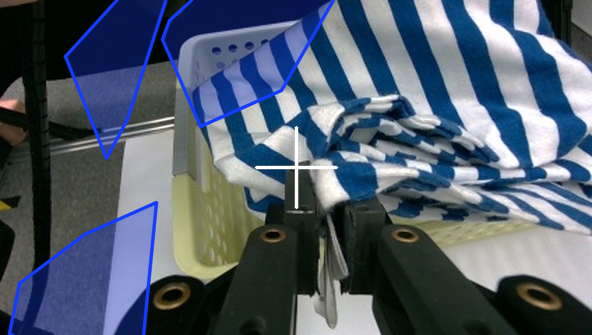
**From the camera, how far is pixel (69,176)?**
110.9 centimetres.

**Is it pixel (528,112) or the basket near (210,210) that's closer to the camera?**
Pixel (528,112).

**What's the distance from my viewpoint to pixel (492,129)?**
10.2 centimetres.

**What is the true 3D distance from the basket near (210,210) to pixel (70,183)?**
116.5 centimetres.

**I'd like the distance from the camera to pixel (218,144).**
13.9 centimetres.

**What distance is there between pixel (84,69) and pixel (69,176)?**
46.7 centimetres.

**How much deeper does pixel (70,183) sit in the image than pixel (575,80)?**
99.8 centimetres.

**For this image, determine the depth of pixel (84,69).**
125.2 centimetres.

